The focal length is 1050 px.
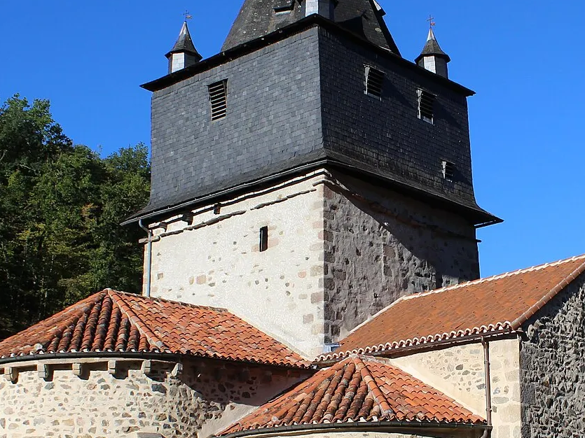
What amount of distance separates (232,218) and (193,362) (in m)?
4.76

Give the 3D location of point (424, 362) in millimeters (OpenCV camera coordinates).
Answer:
(2209, 2408, 17436)

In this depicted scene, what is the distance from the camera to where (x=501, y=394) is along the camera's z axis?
1605cm

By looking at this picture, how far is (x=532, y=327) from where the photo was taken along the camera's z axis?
16392mm

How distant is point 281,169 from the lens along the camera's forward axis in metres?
20.5

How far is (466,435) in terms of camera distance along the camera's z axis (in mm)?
15963

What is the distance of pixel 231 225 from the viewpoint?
21.5 m

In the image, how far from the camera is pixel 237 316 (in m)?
20.7

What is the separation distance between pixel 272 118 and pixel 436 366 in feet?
21.7

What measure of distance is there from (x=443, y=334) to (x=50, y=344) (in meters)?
6.23

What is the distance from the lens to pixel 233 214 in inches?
847

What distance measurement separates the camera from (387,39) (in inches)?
908

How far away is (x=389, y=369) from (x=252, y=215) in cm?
502

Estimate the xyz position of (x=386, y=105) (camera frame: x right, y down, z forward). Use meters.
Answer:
(1.95, -2.35, 21.94)

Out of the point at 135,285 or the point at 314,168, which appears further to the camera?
the point at 135,285

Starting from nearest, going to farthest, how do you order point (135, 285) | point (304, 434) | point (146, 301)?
point (304, 434) → point (146, 301) → point (135, 285)

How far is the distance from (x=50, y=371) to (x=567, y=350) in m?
8.28

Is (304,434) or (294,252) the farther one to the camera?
(294,252)

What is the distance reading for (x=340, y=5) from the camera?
22.4m

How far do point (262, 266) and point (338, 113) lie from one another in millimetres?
3341

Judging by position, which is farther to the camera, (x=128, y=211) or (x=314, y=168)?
(x=128, y=211)

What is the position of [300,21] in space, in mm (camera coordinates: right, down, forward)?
(179, -3834, 20893)

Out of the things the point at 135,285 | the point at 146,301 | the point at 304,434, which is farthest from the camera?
the point at 135,285
